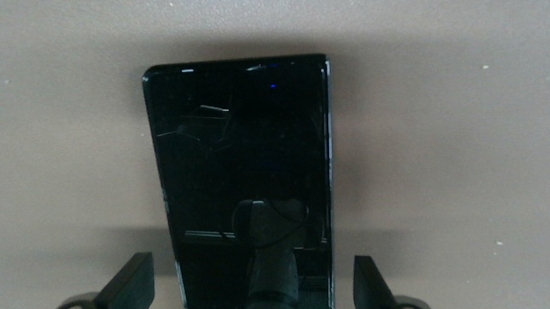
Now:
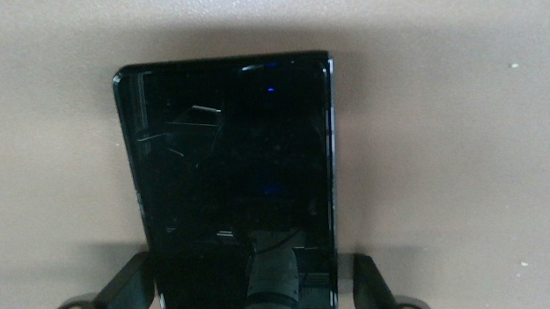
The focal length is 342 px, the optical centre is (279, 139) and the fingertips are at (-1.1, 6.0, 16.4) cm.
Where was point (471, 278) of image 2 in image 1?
[453, 257]
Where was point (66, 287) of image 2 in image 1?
[86, 271]
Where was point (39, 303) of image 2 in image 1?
[58, 287]
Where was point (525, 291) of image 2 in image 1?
[501, 268]
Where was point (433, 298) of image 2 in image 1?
[419, 277]
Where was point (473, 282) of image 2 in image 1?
[455, 261]
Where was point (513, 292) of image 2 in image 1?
[490, 269]
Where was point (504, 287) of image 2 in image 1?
[482, 265]
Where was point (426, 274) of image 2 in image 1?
[413, 254]
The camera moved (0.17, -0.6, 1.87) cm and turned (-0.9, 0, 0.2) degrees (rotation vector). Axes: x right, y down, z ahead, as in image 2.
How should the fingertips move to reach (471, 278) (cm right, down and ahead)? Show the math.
Same point in image 1: (453, 257)
Lens distortion: small
Corrected for the turn = (453, 257) rotated by (0.9, 0, -0.2) degrees = (452, 250)
Shift in y = 250 - 278 = -28 px
Pixels from centre = 250 - 139 = 111 px
Depth = (focal length * move down - pixels from centre * move ahead) / shift = (342 * (-0.6) - 111 * 1.87) / (-28) = (-205.2 - 207.57) / (-28) = -412.77 / (-28) = 14.7 cm
Right of the camera = (x - centre x) * depth / focal length = (471 - 279) * 14.7 / 342 = 8.3 cm
Down from the camera = (y - centre y) * depth / focal length = (278 - 139) * 14.7 / 342 = 6.0 cm
Offset = (right, down, depth) - fingertips = (8.3, 6.0, 14.7) - (-1.1, 6.0, 16.4) = (9.4, 0.0, -1.7) cm
Between the fingers? no
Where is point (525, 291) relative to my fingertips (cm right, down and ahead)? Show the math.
Same point in image 1: (501, 268)
Lens distortion: small
Corrected for the turn = (501, 268) rotated by (0.9, 0, -0.2) degrees = (500, 261)
Shift in y = 261 - 291 = -30 px
Pixels from centre = 261 - 139 = 122 px
Depth = (focal length * move down - pixels from centre * move ahead) / shift = (342 * (-0.6) - 122 * 1.87) / (-30) = (-205.2 - 228.14) / (-30) = -433.34 / (-30) = 14.4 cm
Right of the camera ~ 10.5 cm
Down from the camera ~ 6.5 cm
Offset = (right, down, depth) - fingertips = (10.5, 6.5, 14.4) - (-1.1, 6.0, 16.4) = (11.6, 0.5, -2.0) cm
Between the fingers? no
